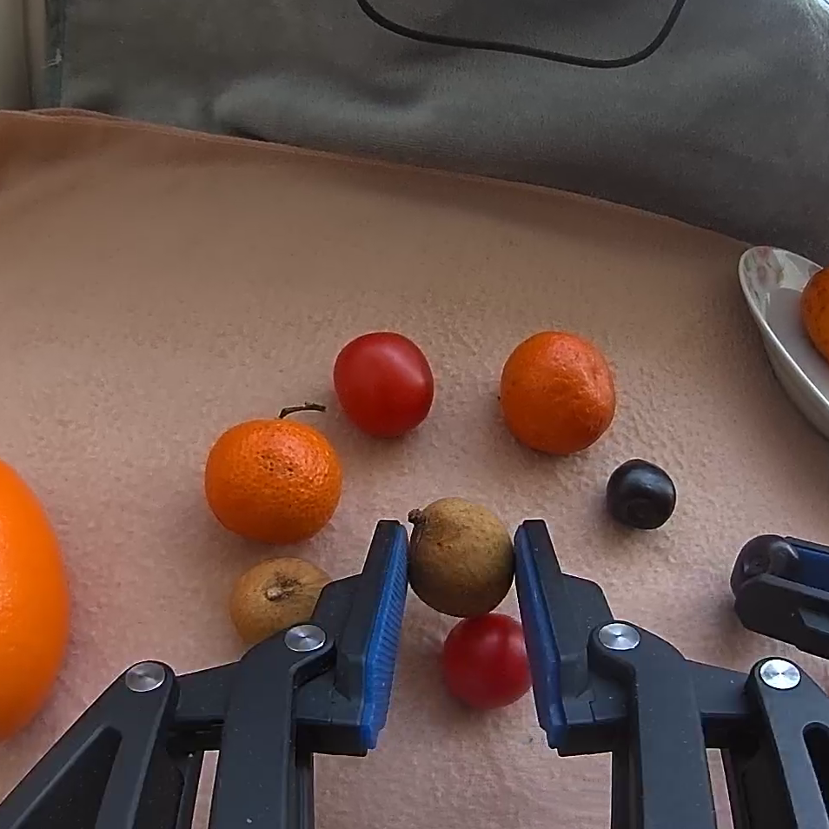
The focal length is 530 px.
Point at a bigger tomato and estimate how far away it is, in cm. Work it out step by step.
Pixel: (382, 384)
Edges: (350, 342), (418, 426)
Apparent size = sqrt((418 - 350)^2 + (426 - 342)^2) = 108 px
Actual size: about 3.3 cm
Depth = focal length * actual size / apparent size = 530 * 3.3 / 108 = 16.2 cm
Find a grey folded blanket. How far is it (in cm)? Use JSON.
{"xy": [472, 12], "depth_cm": 20.0}
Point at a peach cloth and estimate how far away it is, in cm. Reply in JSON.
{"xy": [168, 274], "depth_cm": 18.8}
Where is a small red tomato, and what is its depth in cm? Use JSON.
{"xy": [486, 659], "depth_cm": 11.5}
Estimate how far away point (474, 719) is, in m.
0.12
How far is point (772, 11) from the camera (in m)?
0.19
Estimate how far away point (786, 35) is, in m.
0.19
